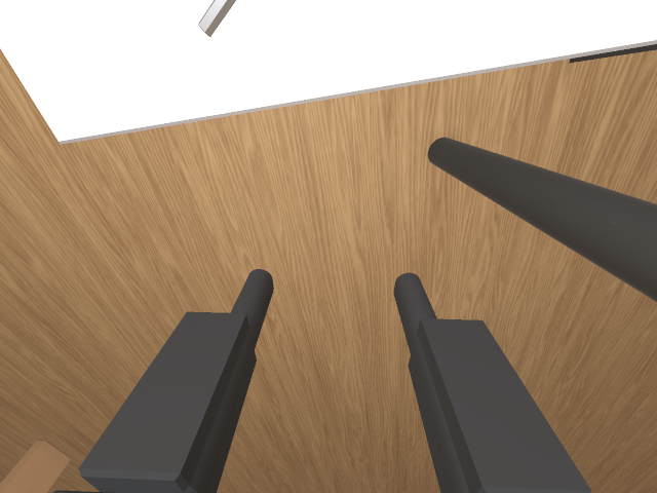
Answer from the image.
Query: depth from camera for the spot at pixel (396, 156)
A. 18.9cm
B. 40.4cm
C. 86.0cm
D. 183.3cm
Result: C
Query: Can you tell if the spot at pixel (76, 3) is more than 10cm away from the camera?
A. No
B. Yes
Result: B
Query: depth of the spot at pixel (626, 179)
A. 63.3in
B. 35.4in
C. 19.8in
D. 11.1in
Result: B
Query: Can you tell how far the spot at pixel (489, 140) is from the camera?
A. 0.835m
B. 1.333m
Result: A
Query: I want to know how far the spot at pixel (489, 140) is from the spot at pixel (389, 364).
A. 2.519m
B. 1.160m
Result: B
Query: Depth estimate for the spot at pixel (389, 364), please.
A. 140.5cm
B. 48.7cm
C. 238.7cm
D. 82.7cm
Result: A
